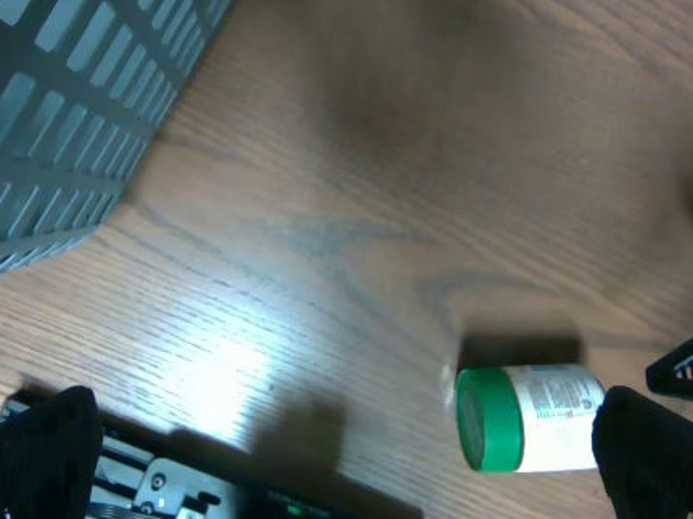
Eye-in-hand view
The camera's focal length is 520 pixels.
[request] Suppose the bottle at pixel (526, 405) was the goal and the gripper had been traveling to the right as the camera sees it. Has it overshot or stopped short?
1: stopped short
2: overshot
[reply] 1
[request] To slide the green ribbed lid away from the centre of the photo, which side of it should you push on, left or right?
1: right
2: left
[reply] 2
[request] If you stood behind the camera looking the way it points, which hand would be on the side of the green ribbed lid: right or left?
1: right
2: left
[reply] 1
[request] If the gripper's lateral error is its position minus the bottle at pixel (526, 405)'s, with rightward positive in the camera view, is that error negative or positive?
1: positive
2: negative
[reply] 2
